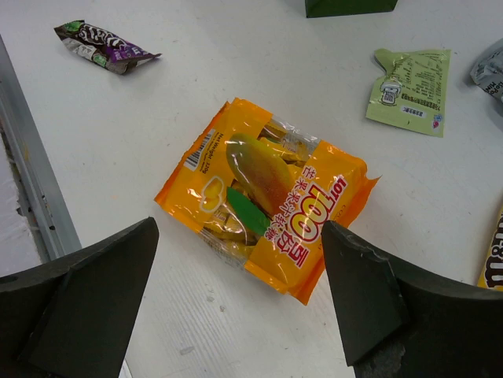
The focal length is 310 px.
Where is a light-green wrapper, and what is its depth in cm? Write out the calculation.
Position in the image: (409, 79)
Edge pixels: (404, 129), (411, 52)
Size in pixels = √((411 − 404)² + (129 − 52)²) = 77 px
Physical size ≈ 9.0 cm
Distance from the camera = focal length × physical size ÷ size in pixels = 310 × 9.0 ÷ 77 = 36.2 cm
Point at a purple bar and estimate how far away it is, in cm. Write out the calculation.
Position in the image: (102, 43)
Edge pixels: (55, 27), (139, 64)
Size in pixels = √((139 − 55)² + (64 − 27)²) = 92 px
Physical size ≈ 11.3 cm
Distance from the camera = focal length × physical size ÷ size in pixels = 310 × 11.3 ÷ 92 = 38.1 cm
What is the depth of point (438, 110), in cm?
34.1
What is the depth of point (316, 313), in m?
0.30
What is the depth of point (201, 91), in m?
0.37
